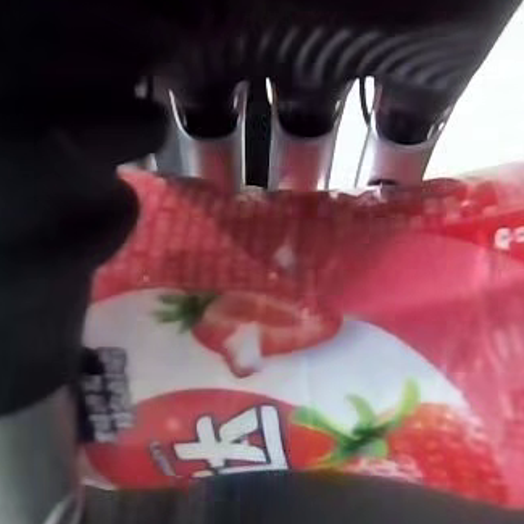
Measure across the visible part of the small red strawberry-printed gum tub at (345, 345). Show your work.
Actual size ~ 5.2 cm
Endpoints: (339, 471), (353, 195)
Apparent size = sqrt((353 - 339)**2 + (471 - 195)**2) = 276 px
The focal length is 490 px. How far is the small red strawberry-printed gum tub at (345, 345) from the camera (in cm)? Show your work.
Depth = focal length * actual size / apparent size = 490 * 5.2 / 276 = 9.2 cm
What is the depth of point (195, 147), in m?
0.126
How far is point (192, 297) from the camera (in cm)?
8.7
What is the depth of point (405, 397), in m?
0.085
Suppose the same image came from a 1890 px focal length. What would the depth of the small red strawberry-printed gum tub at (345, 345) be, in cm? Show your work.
Depth = focal length * actual size / apparent size = 1890 * 5.2 / 276 = 35.6 cm
